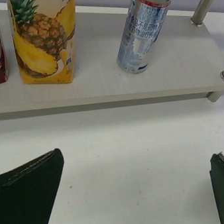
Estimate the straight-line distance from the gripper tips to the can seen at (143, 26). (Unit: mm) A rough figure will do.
The can seen at (143, 26) lies roughly 262 mm from the fingertips.
